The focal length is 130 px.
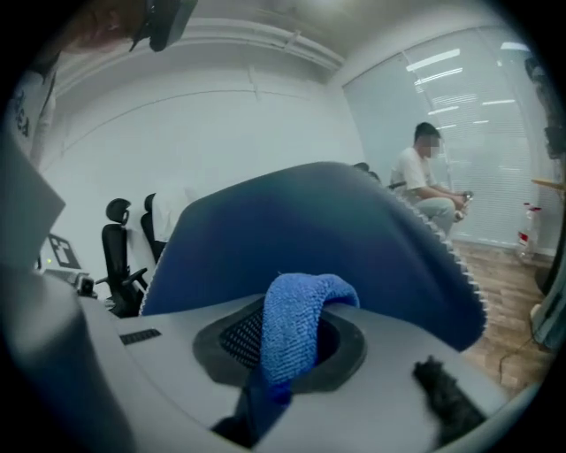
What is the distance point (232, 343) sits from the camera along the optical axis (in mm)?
61

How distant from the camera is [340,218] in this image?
0.391 ft

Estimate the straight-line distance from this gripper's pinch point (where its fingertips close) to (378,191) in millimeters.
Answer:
135

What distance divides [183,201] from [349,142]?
2318mm

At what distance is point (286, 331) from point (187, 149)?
1.472 metres

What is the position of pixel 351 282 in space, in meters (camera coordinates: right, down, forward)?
(0.056, 0.048, 0.100)

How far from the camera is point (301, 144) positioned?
149.2 centimetres

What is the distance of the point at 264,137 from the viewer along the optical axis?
129.1 centimetres

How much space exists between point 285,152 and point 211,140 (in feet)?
2.575

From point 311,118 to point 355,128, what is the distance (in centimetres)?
72.6

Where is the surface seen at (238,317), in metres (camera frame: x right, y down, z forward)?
(-0.026, 0.052, 0.064)

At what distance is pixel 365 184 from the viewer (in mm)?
123

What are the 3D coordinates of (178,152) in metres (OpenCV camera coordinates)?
(-0.964, -0.653, 0.925)

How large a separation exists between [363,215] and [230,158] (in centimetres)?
135.2

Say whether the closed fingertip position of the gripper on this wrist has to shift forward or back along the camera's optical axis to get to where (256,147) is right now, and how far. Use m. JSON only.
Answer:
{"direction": "forward", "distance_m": 1.151}

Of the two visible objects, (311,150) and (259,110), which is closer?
(259,110)

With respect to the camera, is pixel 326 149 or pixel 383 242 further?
pixel 326 149

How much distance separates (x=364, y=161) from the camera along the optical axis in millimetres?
1782

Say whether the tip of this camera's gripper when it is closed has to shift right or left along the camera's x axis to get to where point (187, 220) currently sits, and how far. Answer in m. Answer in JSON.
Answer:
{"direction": "left", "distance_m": 0.131}

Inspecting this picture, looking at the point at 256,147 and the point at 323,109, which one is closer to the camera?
the point at 256,147

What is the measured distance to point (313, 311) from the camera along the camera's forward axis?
65mm

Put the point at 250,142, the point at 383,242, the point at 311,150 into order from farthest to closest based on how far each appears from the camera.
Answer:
1. the point at 311,150
2. the point at 250,142
3. the point at 383,242

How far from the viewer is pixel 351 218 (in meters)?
0.116

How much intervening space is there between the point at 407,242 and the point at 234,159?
139.3cm

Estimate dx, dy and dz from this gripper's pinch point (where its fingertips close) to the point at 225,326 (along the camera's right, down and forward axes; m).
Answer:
(-0.025, 0.002, -0.048)

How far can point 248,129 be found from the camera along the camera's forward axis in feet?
3.947

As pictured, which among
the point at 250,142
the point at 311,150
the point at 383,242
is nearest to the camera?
the point at 383,242
